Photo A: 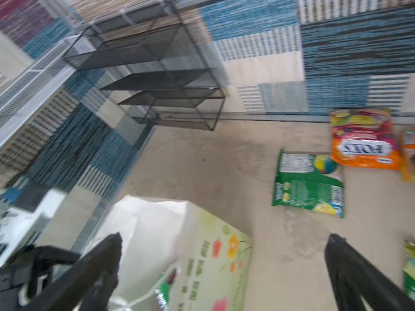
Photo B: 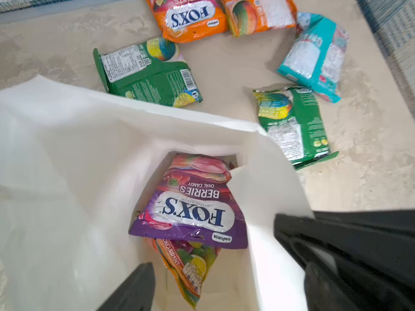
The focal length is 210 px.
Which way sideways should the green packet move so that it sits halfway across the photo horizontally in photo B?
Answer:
right
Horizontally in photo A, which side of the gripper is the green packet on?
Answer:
right
